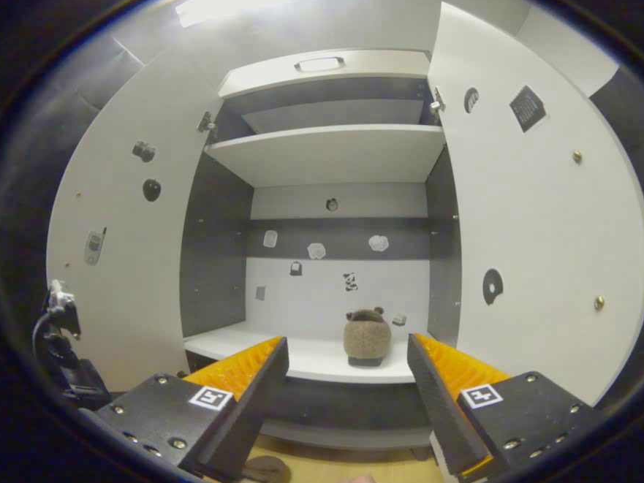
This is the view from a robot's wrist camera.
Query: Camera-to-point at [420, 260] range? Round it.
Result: 54cm
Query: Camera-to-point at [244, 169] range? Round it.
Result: 55cm
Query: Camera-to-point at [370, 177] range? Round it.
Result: 57cm
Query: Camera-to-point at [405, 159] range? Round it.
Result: 46cm
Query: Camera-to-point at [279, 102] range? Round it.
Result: 48cm
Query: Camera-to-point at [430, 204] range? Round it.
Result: 52cm
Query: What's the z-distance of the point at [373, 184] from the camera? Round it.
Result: 61cm
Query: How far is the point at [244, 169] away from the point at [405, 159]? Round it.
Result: 39cm
